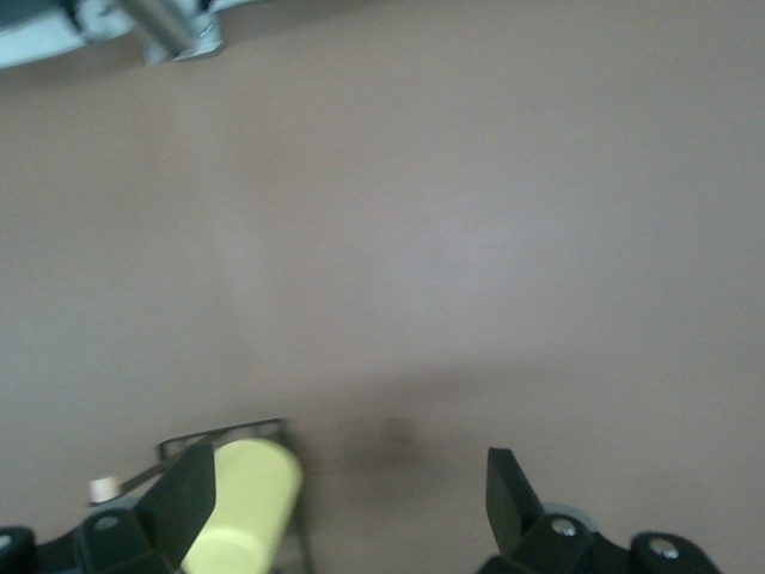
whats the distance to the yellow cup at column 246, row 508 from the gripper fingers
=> Approximately 196 mm
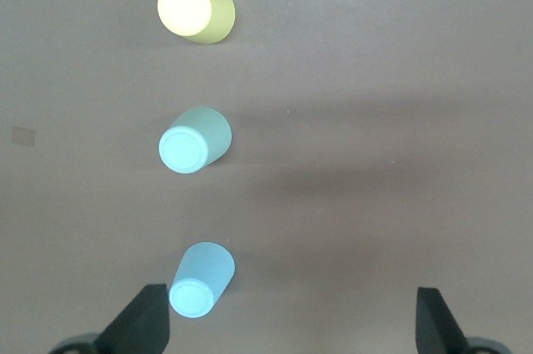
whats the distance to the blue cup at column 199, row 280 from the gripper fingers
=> Approximately 397 mm
